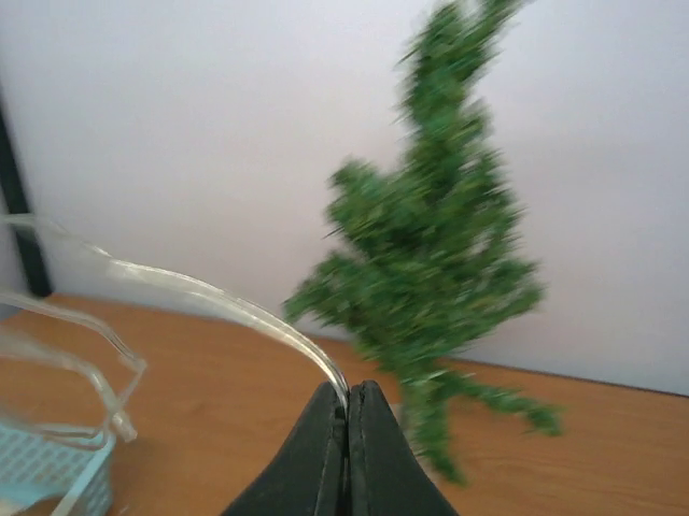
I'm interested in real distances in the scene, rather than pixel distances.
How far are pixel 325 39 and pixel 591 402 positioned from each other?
60.6 centimetres

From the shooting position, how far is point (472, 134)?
0.30 metres

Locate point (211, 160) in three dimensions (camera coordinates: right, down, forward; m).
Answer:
(-0.203, -0.146, 0.643)

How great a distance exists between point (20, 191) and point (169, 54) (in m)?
0.40

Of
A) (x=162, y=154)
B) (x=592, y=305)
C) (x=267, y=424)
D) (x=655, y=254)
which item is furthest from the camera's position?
(x=162, y=154)

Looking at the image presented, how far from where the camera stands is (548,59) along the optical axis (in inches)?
19.67

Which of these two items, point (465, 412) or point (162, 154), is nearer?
point (465, 412)

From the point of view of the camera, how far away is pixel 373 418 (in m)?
0.07

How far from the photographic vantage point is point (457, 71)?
286 mm

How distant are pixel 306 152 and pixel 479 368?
0.41m

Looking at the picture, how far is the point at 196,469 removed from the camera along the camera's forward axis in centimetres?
45.1

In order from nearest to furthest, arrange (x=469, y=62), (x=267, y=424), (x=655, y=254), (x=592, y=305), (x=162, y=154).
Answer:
(x=469, y=62)
(x=267, y=424)
(x=655, y=254)
(x=592, y=305)
(x=162, y=154)

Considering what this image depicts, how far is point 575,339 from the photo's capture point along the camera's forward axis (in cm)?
62.8

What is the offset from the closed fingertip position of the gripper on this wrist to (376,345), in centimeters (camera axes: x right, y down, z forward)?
(2.8, 4.9, 28.7)

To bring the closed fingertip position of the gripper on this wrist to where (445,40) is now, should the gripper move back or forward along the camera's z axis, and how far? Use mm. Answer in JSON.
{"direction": "forward", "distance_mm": 182}

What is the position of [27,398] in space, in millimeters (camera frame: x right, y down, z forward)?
(-407, 183, 536)

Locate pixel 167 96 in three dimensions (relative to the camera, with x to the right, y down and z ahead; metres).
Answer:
(-0.261, -0.237, 0.618)

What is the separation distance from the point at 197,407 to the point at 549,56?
2.012 ft

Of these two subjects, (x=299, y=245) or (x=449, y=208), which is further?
(x=299, y=245)

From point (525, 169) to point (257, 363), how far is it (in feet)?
1.52

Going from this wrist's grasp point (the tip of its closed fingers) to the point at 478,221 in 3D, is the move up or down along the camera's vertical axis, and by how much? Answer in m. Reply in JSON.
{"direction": "up", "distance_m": 0.058}

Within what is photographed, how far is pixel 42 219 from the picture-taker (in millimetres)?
762

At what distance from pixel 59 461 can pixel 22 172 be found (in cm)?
56.5

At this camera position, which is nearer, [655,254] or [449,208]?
[449,208]

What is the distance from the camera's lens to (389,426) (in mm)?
71

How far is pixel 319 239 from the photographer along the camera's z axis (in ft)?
2.15

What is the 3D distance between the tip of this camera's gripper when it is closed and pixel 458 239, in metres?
0.23
